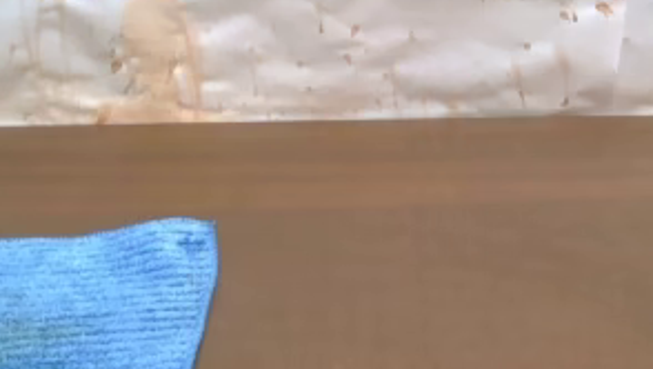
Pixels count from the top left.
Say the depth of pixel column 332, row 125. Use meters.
0.611 meters
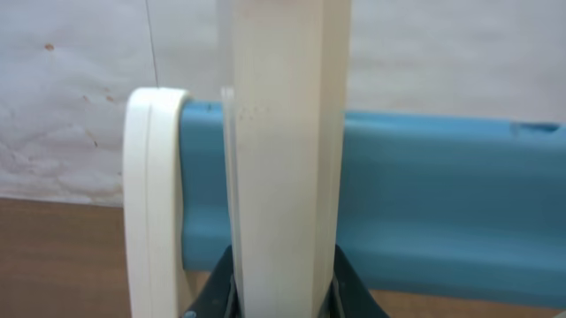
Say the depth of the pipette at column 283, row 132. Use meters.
0.057 meters
